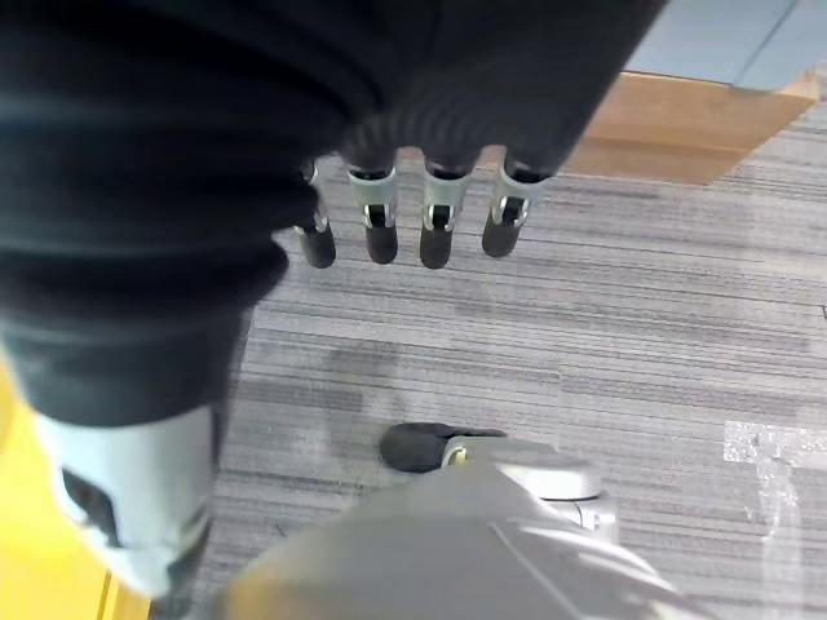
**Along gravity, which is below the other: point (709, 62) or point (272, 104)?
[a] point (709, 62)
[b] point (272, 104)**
a

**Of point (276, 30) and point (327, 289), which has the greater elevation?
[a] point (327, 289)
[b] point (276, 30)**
b

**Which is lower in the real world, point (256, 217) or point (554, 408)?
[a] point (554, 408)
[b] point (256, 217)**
a

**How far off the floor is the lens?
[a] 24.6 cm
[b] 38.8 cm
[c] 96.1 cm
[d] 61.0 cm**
d

